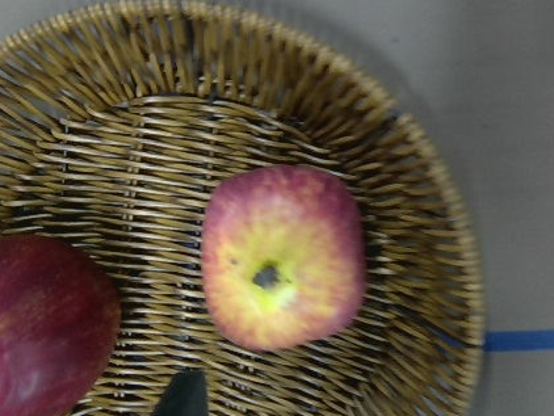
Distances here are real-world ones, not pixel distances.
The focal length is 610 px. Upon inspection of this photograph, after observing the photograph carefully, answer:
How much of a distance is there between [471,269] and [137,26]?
16.8 centimetres

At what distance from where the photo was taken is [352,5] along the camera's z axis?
0.269 meters

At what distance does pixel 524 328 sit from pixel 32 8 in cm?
27.6

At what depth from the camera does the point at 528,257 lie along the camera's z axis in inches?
11.09

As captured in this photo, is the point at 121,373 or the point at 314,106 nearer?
the point at 314,106

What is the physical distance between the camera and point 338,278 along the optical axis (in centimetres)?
23.7

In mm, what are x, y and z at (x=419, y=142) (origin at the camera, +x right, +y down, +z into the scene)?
(57, -26, 240)

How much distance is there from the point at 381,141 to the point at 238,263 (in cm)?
7.8

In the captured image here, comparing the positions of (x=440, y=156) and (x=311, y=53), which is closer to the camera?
(x=311, y=53)

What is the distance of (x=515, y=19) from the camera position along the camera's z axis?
0.261 meters

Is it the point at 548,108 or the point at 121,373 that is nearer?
the point at 548,108

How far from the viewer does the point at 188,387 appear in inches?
5.39

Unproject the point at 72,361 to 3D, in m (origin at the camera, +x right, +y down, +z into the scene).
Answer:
(-0.080, 0.061, 0.253)

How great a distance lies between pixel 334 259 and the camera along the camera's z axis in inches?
9.31

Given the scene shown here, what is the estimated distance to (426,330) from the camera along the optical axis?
0.278 m

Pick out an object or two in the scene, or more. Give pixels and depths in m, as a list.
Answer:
- apple (284, 274): 0.237 m

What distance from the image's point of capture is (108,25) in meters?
0.246

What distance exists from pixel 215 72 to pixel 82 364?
0.132m
